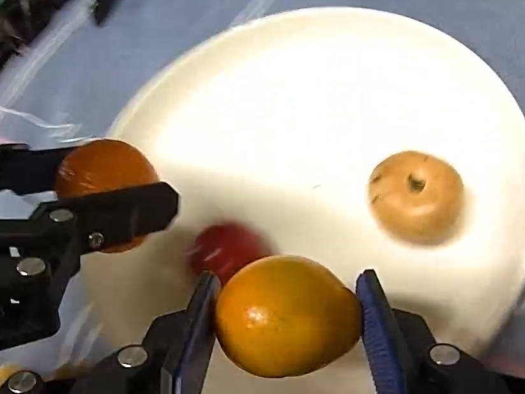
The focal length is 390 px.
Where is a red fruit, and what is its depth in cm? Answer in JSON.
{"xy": [223, 248], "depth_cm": 17.1}
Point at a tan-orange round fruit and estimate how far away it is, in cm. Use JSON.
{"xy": [287, 317], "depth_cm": 9.4}
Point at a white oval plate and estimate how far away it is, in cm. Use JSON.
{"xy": [269, 126], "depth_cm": 24.6}
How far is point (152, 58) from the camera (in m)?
0.333
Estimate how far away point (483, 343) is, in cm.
12.7
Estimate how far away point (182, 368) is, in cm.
7.4
